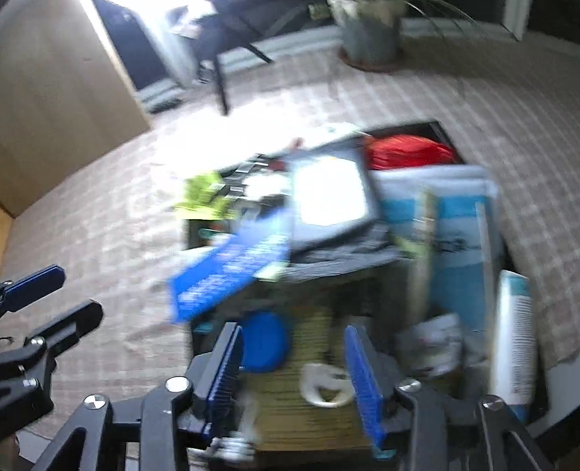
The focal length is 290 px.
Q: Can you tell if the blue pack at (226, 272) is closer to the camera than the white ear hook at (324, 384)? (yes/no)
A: no
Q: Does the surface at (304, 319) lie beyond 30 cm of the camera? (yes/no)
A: no
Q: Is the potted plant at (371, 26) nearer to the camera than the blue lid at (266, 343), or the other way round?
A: the blue lid
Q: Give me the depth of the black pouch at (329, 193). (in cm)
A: about 21.5 cm
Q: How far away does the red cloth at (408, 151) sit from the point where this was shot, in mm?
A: about 240 mm
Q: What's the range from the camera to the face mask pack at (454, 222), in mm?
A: about 204 mm
